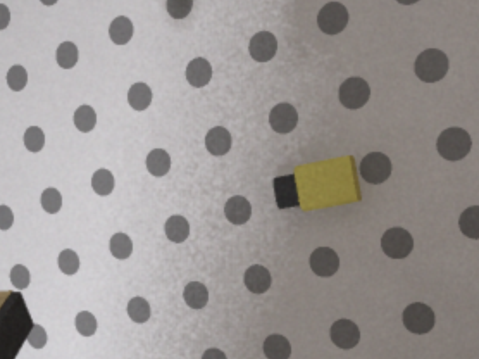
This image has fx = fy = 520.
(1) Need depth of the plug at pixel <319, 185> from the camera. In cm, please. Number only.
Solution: 17.7
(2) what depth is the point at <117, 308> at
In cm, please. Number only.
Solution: 22.1
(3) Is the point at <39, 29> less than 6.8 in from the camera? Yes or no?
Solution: no
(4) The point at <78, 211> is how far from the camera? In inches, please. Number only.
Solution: 9.0
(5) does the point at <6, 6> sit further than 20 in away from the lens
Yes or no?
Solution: no
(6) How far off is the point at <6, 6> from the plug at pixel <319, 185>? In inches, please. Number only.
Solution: 6.3
